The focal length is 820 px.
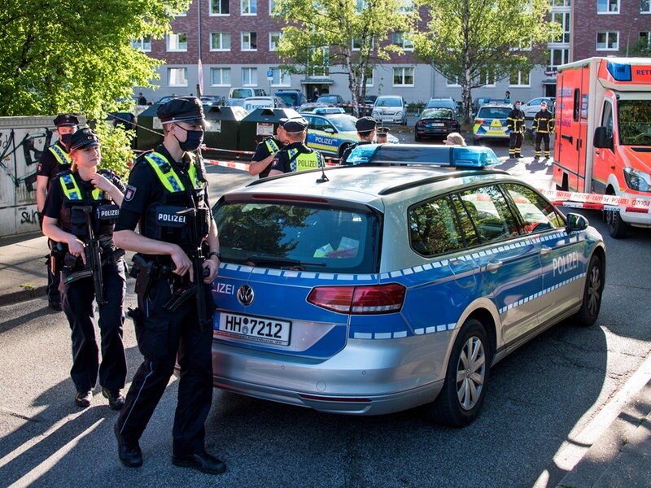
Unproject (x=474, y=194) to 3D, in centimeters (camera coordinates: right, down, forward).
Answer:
(101, -34, 555)

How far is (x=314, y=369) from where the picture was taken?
4369 millimetres

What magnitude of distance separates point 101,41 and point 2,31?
4.59 feet

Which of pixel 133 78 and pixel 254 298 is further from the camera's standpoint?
pixel 133 78

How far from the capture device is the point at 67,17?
37.8 ft

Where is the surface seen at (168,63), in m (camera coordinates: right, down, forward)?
(-12.68, -14.69, 67.21)

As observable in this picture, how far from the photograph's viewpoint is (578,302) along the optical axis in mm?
6775

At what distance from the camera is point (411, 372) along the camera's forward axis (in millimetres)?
4462

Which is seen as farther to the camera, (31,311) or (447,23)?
(447,23)

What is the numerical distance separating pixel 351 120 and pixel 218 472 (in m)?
21.8

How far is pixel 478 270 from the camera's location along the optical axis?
198 inches

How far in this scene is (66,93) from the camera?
41.2 feet

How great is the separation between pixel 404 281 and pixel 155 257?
1.33 metres

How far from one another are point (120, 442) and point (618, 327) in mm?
4743

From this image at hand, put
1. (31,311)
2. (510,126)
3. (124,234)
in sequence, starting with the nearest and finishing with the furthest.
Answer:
(124,234), (31,311), (510,126)

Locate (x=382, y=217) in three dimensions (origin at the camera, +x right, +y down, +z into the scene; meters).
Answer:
(0.32, -0.15, 4.63)

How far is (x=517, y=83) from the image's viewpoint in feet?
204

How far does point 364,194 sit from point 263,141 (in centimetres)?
369

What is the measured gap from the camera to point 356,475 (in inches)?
172

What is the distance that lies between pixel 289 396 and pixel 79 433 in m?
1.43

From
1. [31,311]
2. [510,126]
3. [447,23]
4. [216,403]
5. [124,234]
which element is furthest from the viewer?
[447,23]

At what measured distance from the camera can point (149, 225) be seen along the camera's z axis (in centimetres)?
422
